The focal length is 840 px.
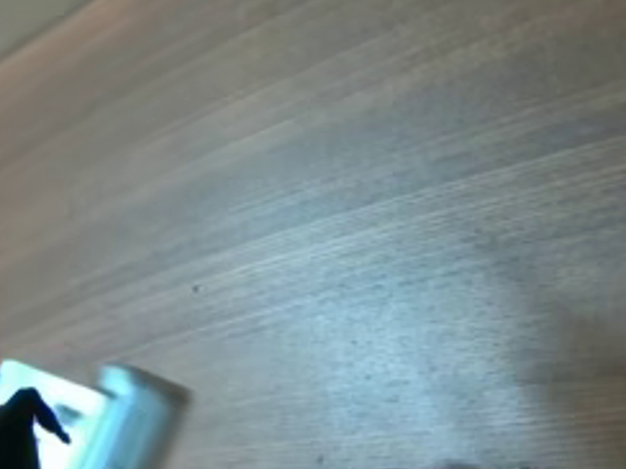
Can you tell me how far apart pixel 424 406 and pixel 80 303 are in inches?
11.85

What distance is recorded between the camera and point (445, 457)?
1.293 feet

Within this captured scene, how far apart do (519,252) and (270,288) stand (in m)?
0.16

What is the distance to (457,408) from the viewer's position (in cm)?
39.2

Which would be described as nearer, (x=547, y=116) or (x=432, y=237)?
(x=547, y=116)

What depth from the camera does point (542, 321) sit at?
36.7 cm

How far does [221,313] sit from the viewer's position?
1.670 ft

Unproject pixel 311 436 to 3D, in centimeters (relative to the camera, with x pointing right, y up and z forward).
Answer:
(0.1, -10.5, 45.1)

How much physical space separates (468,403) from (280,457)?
0.402 ft

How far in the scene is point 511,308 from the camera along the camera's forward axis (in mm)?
378

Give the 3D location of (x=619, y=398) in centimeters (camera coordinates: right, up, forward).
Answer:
(12.7, -6.7, 34.0)

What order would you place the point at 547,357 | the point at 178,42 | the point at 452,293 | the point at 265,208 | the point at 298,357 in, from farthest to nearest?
the point at 178,42, the point at 265,208, the point at 298,357, the point at 452,293, the point at 547,357

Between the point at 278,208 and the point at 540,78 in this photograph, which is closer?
the point at 540,78

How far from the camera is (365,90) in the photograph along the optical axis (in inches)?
17.83

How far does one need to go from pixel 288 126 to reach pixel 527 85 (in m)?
0.16

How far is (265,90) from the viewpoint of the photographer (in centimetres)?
50.7

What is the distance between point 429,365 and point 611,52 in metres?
0.17

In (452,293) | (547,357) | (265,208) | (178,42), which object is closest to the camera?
(547,357)

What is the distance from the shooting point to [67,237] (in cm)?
63.3

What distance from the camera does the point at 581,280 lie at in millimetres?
356

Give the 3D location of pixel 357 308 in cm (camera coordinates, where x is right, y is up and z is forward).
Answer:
(2.5, -3.8, 43.9)

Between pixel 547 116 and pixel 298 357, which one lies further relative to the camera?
pixel 298 357

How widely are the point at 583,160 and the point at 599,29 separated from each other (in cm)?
6.1
